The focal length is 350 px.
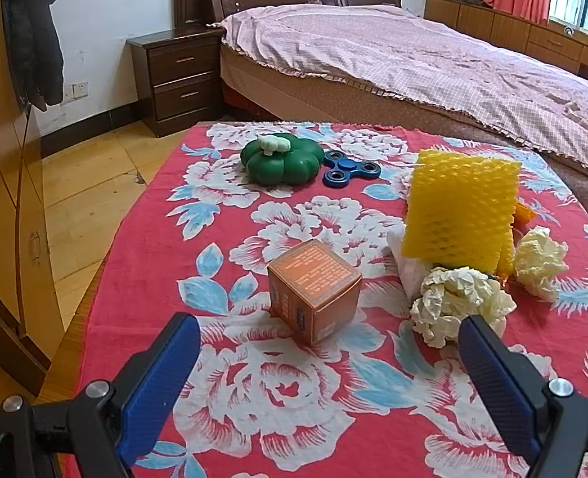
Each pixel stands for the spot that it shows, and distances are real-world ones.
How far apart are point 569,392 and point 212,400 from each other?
7.67 inches

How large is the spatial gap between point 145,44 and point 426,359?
1732 mm

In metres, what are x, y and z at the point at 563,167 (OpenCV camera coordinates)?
(0.665, -0.172, 0.654)

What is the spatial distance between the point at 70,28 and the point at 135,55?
428mm

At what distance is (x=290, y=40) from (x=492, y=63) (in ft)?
3.240

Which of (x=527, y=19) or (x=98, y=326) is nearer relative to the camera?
(x=98, y=326)

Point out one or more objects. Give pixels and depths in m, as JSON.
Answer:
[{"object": "box", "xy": [316, 291], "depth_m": 0.210}]

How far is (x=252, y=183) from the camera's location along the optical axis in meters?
0.374

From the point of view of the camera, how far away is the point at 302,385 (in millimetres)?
208

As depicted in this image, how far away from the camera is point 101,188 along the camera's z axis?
1341 millimetres

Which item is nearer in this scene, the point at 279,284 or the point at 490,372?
the point at 490,372

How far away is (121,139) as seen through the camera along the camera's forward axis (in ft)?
5.474

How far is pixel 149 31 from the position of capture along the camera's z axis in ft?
5.195

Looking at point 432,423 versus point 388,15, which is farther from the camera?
point 388,15

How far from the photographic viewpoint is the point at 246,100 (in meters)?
1.590

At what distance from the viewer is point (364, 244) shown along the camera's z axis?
1.002 ft

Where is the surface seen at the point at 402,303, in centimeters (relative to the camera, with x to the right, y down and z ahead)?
(8.3, 5.1, 25.5)

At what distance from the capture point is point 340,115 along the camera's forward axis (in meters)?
1.152
